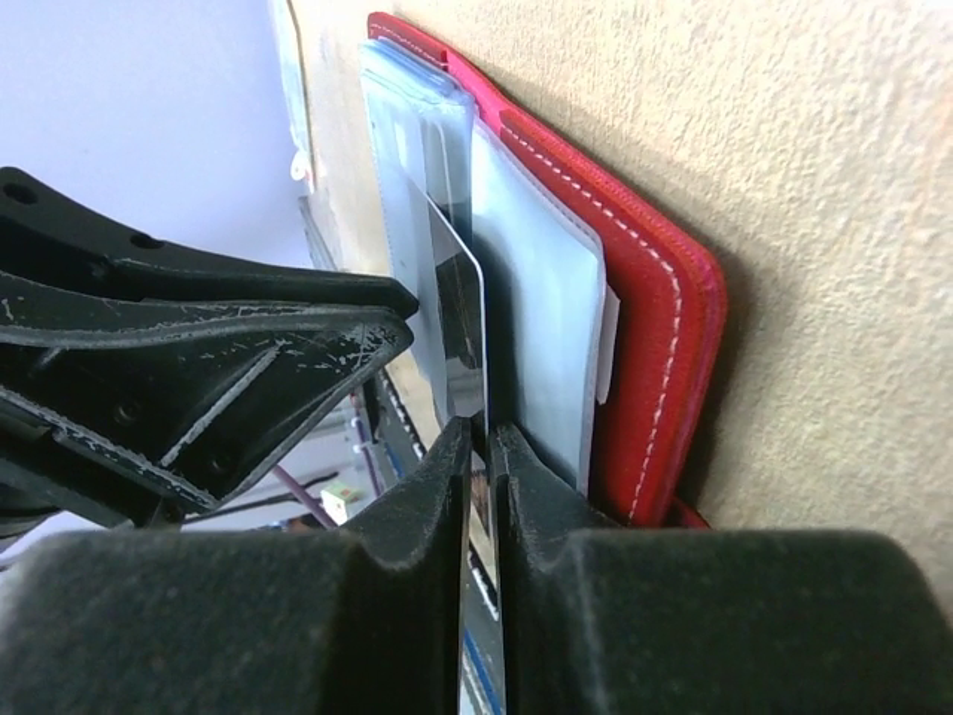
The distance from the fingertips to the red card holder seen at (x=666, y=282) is 8.9 cm.
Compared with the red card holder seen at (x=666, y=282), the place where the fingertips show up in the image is lower.
